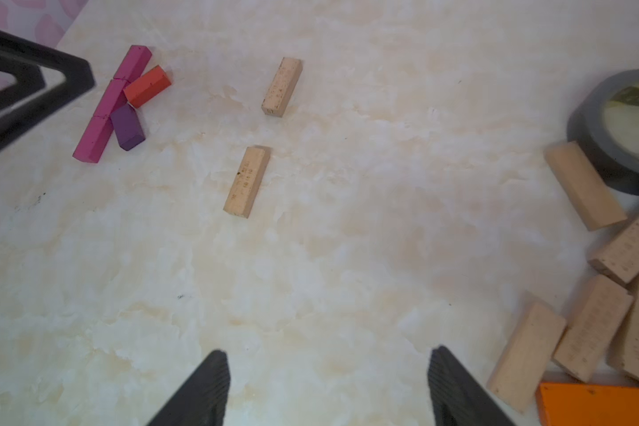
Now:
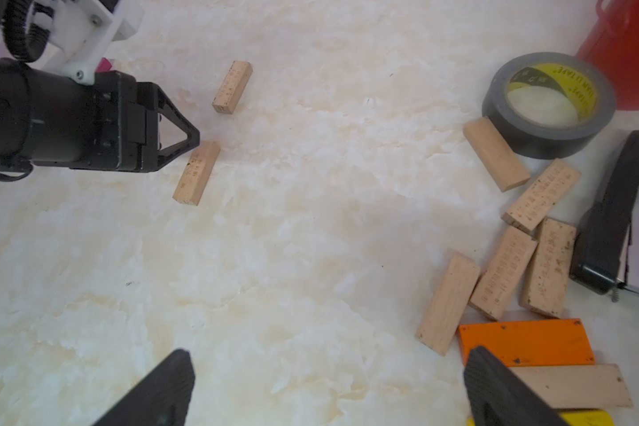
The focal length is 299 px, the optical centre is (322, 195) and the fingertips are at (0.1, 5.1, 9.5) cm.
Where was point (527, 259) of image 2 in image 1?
[621, 316]
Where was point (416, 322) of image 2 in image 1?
[488, 372]
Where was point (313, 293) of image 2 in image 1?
[373, 327]
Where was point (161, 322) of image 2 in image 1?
[214, 341]
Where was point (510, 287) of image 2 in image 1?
[600, 346]
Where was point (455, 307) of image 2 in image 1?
[536, 362]
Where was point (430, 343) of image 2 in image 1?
[507, 399]
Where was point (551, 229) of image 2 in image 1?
out of view
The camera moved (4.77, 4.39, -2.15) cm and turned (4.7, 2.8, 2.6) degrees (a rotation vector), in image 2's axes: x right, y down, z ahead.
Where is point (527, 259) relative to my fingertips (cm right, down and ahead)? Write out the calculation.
Match in image 1: (621, 316)
Lens distortion: small
Without the rotation = (621, 316) rotated by (-4.7, -2.8, -2.6) degrees = (608, 326)
Shift in x = 608 - 527 = 81 px
Pixels from centre = 608 - 322 = 286 px
Depth = (focal length * move right - pixels from centre * move ahead) / shift = (299 * 4.77 - 286 * (-2.15)) / 81 = (1426.23 - (-614.9)) / 81 = 2041.13 / 81 = 25.2 cm
Right of the camera ≈ 17.3 cm
Down from the camera ≈ 5.1 cm
From the fingertips = (right, down, depth) - fingertips = (17.3, 5.1, 25.2) - (0.1, 5.1, 9.5) = (17.2, 0.0, 15.7) cm
If I closed now, would that point be between the fingertips? no
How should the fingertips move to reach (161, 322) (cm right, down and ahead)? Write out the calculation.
Match in image 1: (214, 341)
Lens distortion: small
Without the rotation = (214, 341) rotated by (-4.7, -2.8, -2.6) degrees = (199, 381)
Shift in y = 381 - 322 = 59 px
Pixels from centre = 381 - 195 = 186 px
Depth = (focal length * move down - pixels from centre * move ahead) / shift = (299 * 4.39 - 186 * (-2.15)) / 59 = (1312.61 - (-399.9)) / 59 = 1712.51 / 59 = 29.0 cm
Right of the camera ≈ -15.8 cm
Down from the camera ≈ 11.5 cm
From the fingertips = (right, down, depth) - fingertips = (-15.8, 11.5, 29.0) - (0.1, 5.1, 9.5) = (-15.9, 6.4, 19.5) cm
If I closed now, would that point be between the fingertips? no
